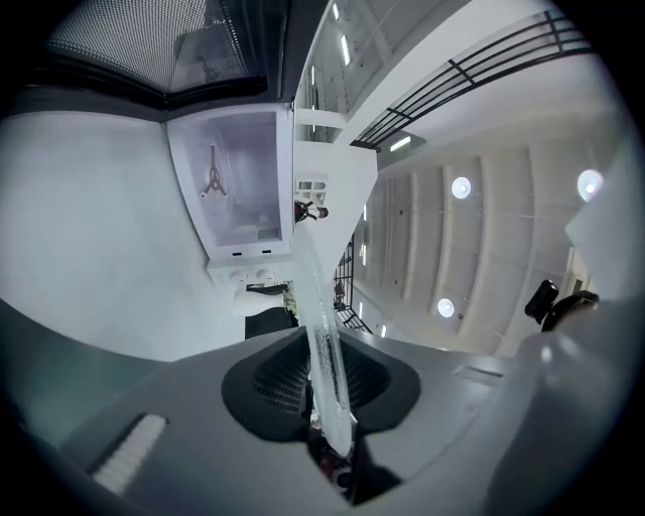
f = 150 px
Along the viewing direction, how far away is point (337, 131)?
I'd say 294.8 cm.
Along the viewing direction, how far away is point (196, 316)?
I'd say 29.9 cm.
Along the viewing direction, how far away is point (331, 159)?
I'd say 321.6 cm.
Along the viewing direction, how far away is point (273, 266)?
I'd say 38.2 cm.
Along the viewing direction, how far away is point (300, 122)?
I'd say 237.9 cm.
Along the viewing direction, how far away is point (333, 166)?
I'd say 323.4 cm.
